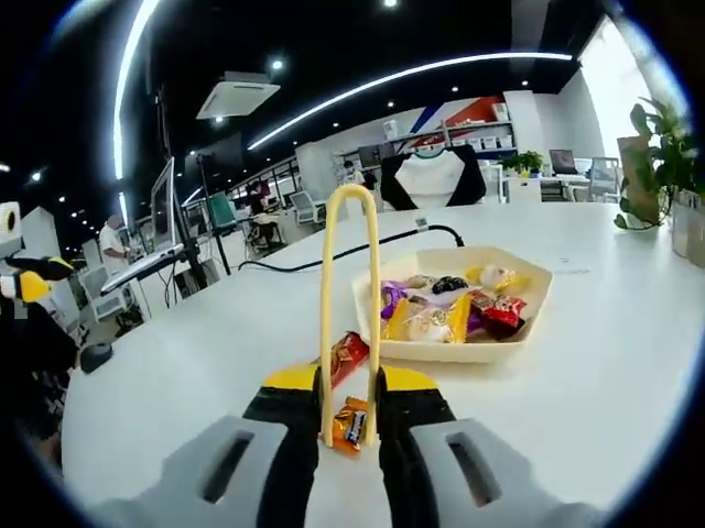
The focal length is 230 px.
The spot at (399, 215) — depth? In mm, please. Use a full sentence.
The spot at (399, 215) appears at a camera distance of 857 millimeters.
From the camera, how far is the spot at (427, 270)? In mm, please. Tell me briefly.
The spot at (427, 270) sits 301 millimeters from the camera.
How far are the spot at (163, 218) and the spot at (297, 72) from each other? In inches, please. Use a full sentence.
The vector from the spot at (163, 218) to the spot at (297, 72) has a length of 130.2 inches.
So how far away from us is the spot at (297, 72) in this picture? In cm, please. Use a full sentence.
The estimated depth of the spot at (297, 72) from the camera is 248.0 centimeters.
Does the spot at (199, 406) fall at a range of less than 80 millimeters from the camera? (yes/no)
No.
